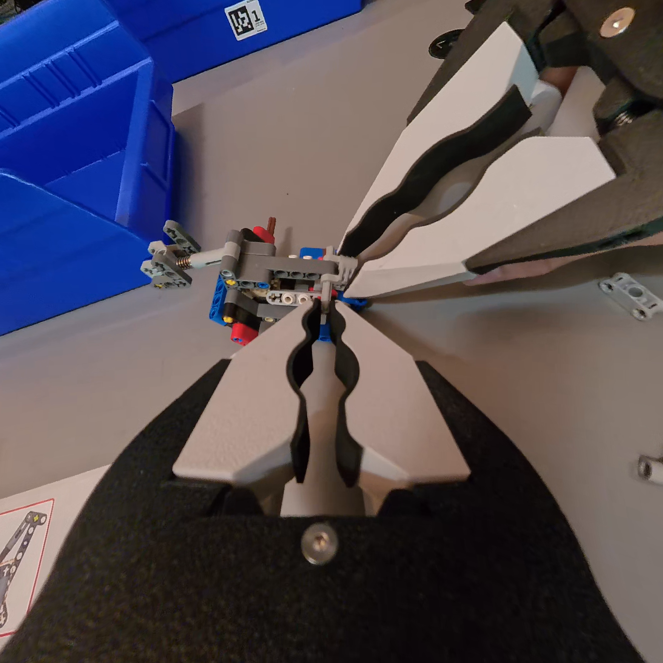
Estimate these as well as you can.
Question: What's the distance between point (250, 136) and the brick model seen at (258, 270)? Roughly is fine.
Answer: 19 cm

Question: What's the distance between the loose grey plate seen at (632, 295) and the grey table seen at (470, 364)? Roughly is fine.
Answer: 8 cm

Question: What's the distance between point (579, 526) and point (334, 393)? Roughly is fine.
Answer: 11 cm

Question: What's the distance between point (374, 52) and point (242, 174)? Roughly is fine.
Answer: 16 cm

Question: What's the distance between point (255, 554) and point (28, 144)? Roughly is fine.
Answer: 43 cm

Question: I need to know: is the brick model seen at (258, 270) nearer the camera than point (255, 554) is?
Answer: no

